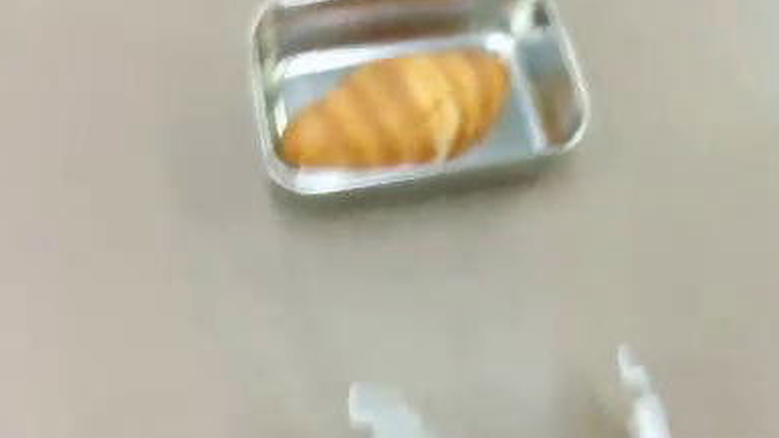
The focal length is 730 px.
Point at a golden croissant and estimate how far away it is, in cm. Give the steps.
Position in the image: (406, 110)
Opposite edges: (292, 121), (503, 100)
Size in the image = sqrt((503 - 292)^2 + (121 - 100)^2) = 212 px
True size ≈ 12.8 cm
Depth = focal length * true size / size in the image = 730 * 12.8 / 212 = 44.1 cm
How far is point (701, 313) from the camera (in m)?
0.42
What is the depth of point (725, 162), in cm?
45.7
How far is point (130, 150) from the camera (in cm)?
43.7
